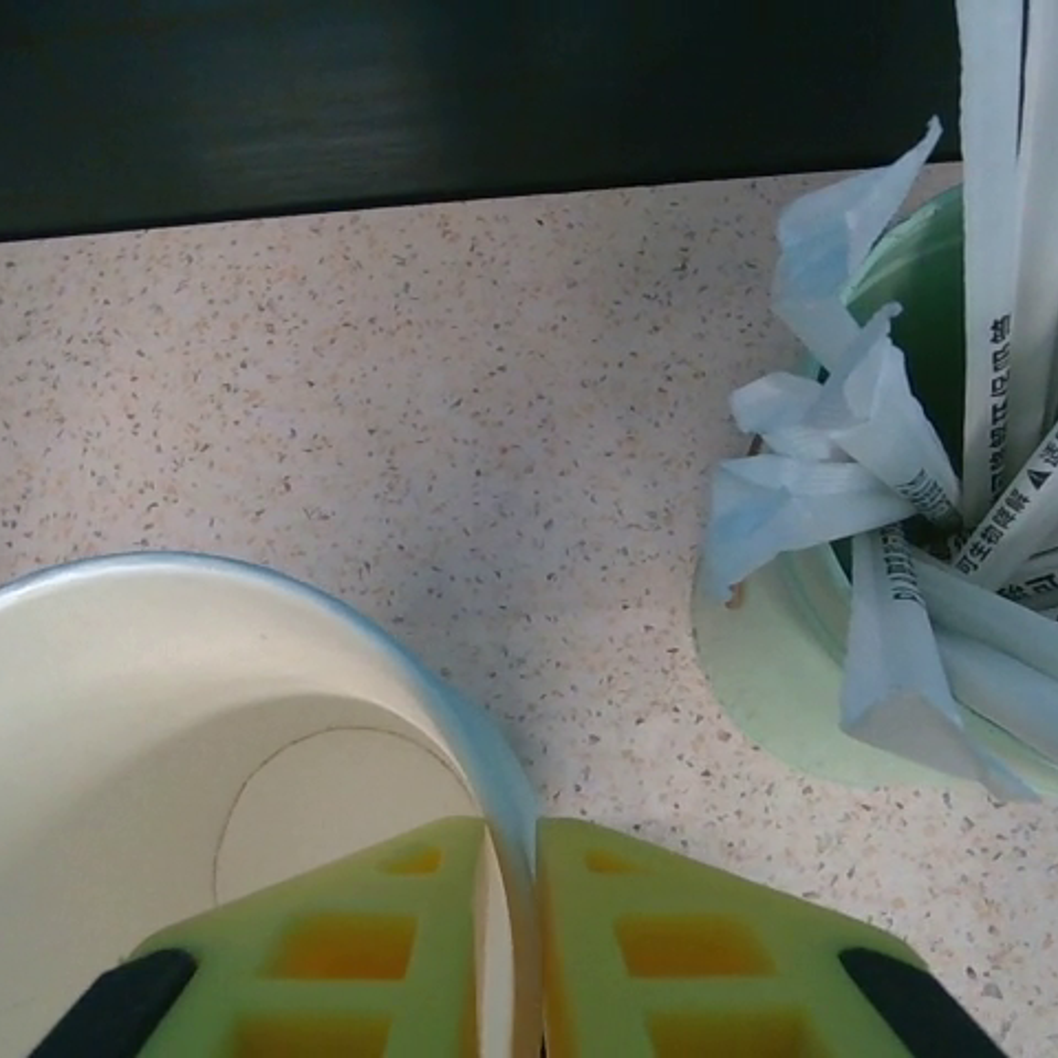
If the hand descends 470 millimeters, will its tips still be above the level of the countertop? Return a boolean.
false

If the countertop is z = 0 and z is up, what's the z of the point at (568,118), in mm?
around 35 millimeters

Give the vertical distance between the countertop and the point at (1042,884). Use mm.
around 0 millimeters

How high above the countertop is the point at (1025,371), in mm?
around 124 millimeters

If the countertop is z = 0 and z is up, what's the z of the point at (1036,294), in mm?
around 144 millimeters

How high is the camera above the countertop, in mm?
around 287 millimeters

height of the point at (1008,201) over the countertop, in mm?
around 164 millimeters

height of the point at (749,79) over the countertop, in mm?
around 45 millimeters

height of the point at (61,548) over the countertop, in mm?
around 0 millimeters

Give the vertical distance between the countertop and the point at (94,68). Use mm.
around 76 millimeters

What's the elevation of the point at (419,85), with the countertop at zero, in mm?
around 56 millimeters

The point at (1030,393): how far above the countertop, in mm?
around 118 millimeters

